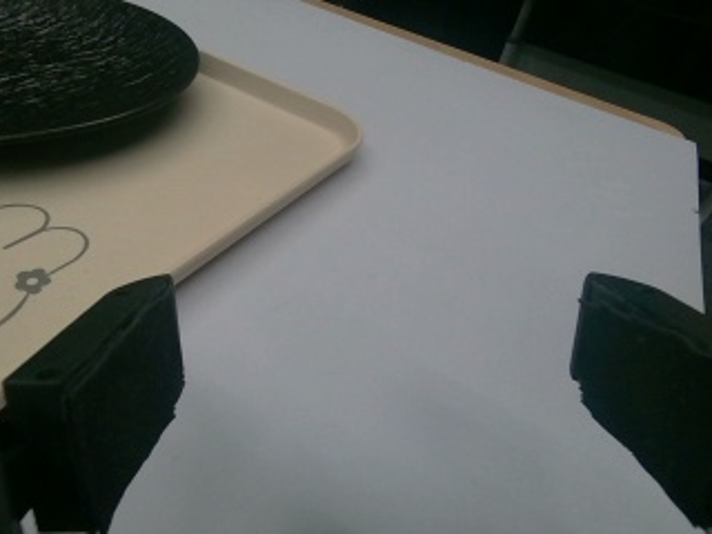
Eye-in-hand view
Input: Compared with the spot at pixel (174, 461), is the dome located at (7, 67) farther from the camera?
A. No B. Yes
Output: B. Yes
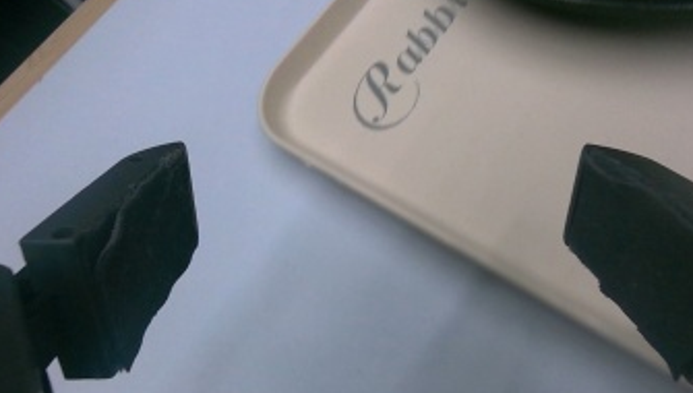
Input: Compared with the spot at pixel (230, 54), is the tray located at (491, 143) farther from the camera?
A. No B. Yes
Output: A. No
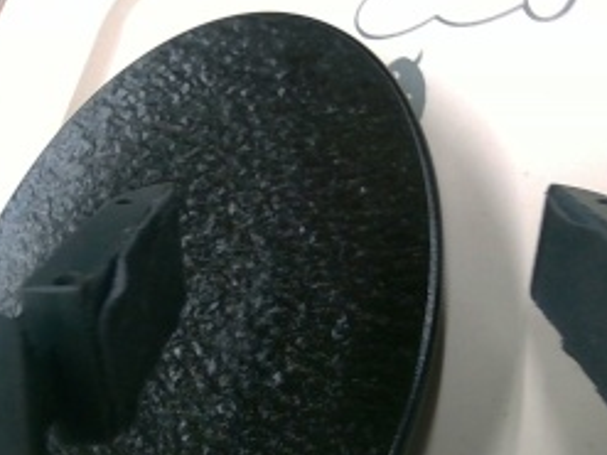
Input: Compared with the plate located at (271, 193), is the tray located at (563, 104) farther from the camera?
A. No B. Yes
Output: A. No
